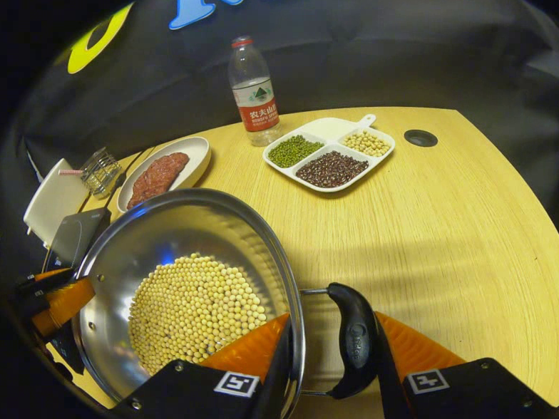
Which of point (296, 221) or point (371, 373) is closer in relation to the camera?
point (371, 373)

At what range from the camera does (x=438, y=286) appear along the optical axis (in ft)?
0.50

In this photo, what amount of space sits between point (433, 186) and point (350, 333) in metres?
0.23

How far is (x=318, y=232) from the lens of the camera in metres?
0.23

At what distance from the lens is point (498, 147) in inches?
14.14

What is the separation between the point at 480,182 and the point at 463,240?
4.66 inches

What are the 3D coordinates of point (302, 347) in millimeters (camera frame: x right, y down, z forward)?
(8, 81, 99)

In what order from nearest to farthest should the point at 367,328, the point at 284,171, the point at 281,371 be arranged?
the point at 281,371, the point at 367,328, the point at 284,171

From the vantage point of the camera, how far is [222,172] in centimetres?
37.1

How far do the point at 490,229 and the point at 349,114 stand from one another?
35.7 centimetres

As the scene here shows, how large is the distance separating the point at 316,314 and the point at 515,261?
0.21 metres

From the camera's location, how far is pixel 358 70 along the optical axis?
1.185 feet

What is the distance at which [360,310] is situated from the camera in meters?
0.11

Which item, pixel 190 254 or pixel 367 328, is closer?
pixel 367 328

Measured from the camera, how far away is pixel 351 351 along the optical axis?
0.09m

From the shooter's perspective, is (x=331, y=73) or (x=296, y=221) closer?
(x=296, y=221)

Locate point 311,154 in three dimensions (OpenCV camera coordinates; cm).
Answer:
(4.1, -8.6, 30.1)

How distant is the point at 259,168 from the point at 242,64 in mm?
191

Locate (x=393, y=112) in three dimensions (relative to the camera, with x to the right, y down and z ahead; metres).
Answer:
(0.218, -0.229, 0.384)

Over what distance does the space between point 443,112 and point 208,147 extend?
18.81 inches

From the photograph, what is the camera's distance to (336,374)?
0.13m

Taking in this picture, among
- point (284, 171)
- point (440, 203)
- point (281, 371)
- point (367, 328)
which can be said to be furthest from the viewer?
point (284, 171)

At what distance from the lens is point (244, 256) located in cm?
21.0
